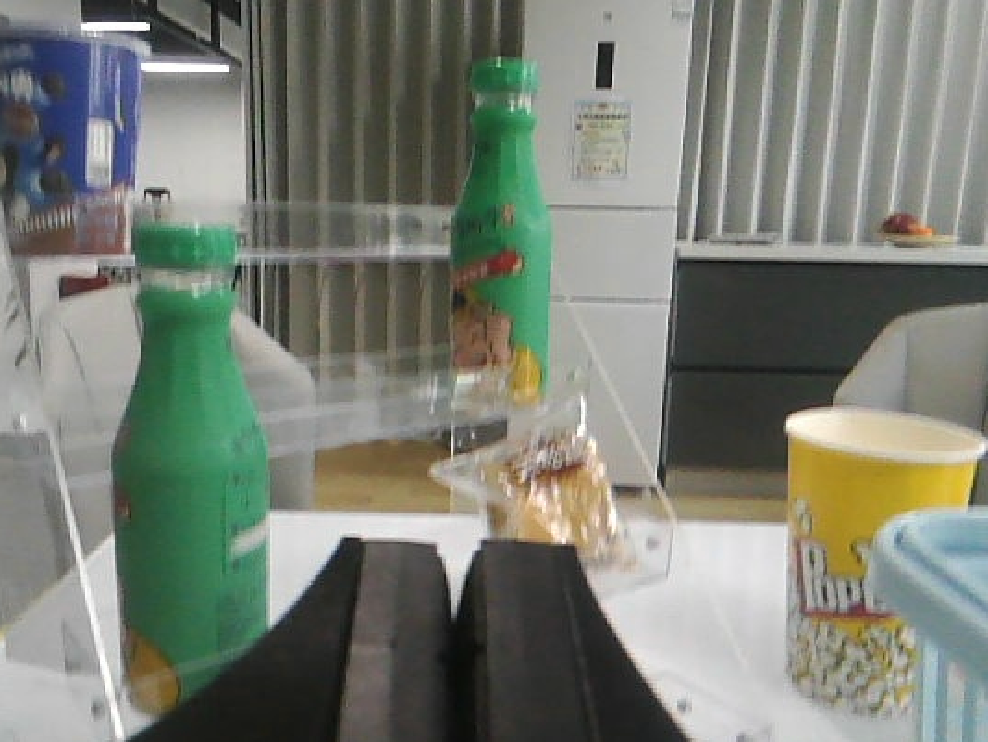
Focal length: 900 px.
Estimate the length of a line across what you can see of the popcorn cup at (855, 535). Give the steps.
Physical span ≈ 20.4 cm
Edge pixels: (808, 695), (892, 413)
Span in pixels = sqrt((892 - 808)^2 + (695 - 413)^2) = 294 px
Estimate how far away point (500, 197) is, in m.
0.547
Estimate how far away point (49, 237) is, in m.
0.455
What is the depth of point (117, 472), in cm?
38.8
